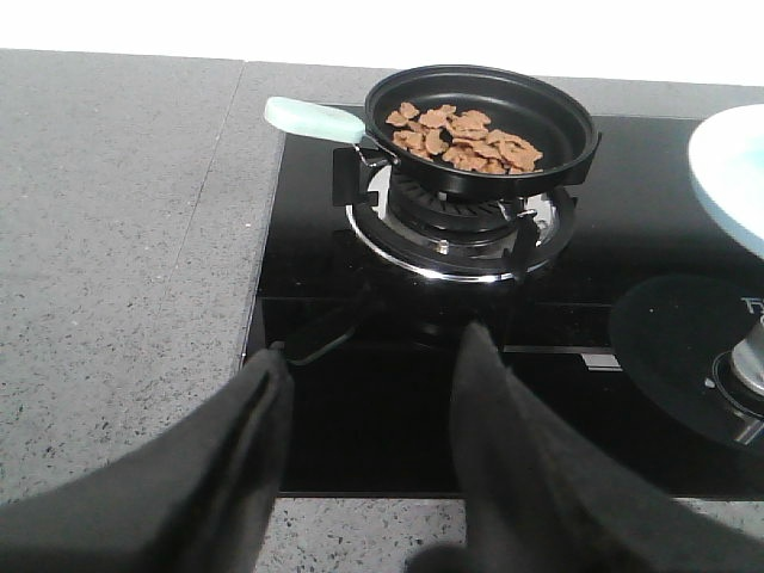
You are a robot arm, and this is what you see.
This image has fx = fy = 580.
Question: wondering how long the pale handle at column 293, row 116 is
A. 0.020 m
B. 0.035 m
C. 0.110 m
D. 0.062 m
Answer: D

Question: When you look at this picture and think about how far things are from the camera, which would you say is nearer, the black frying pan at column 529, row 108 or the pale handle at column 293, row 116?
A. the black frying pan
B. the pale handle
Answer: B

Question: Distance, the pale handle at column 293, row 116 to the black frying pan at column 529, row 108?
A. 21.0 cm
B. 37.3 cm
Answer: A

